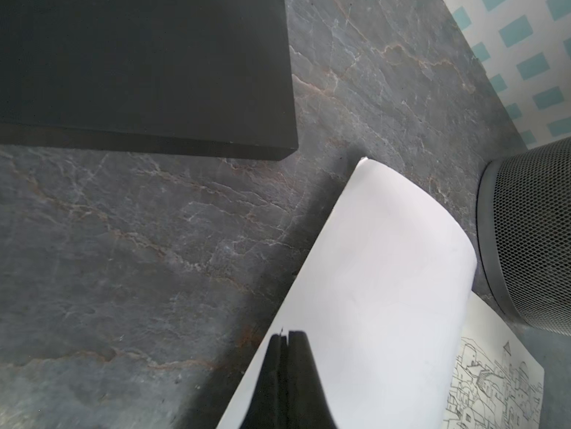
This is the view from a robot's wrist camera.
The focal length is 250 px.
[INFO] pixel (528, 266) distance from pixel (540, 225) (millimetres): 42
[INFO] range to pixel (540, 225) (millimetres): 256
[INFO] depth at pixel (425, 415) (millimetres): 155
[INFO] pixel (357, 150) depth value (millimetres): 215
[INFO] closer: pixel (302, 26) or pixel (506, 181): pixel (302, 26)
